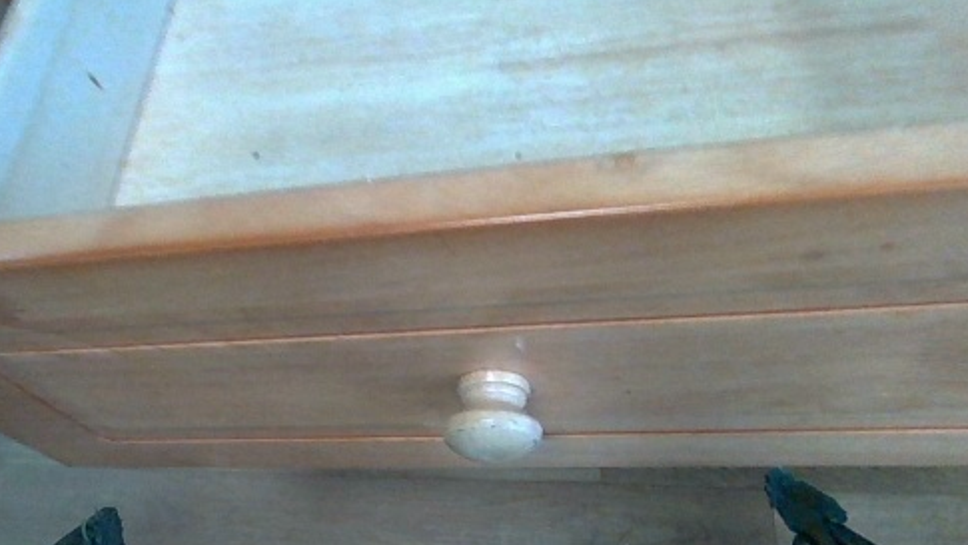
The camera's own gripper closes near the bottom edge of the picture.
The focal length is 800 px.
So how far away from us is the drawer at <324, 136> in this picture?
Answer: About 31.6 cm
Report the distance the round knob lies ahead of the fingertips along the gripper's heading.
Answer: About 7.9 cm
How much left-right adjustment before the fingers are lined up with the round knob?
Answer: 1.9 cm to the right
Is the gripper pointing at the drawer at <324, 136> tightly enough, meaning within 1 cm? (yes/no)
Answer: No
